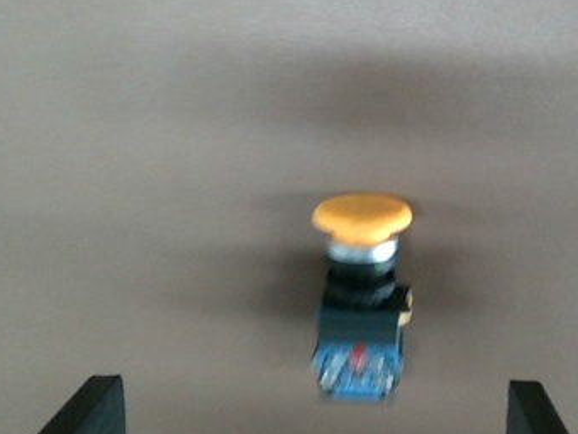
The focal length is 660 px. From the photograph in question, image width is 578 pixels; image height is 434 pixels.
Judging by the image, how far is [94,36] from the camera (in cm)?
27.4

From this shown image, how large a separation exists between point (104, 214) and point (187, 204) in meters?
0.037

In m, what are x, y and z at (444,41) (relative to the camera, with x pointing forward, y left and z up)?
(0.252, -0.062, 0.070)

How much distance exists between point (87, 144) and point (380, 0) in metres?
0.138

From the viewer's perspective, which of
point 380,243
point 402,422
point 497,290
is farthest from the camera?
point 402,422

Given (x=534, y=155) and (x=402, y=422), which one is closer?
(x=534, y=155)

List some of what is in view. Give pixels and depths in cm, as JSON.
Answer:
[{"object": "button", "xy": [361, 299], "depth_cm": 26.2}]

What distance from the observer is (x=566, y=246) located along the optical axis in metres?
0.268

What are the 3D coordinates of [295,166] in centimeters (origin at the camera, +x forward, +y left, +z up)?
(27.7, -0.3, 2.1)

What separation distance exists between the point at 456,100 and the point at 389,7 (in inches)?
1.83

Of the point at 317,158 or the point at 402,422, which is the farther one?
the point at 402,422

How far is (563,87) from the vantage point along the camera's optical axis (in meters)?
0.250

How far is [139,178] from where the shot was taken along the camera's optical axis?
28.9 cm

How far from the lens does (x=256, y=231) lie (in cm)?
28.7

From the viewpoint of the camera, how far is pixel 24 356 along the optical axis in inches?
12.65

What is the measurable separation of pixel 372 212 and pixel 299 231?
3.7 centimetres

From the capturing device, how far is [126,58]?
0.902 feet

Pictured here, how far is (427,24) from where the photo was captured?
251mm
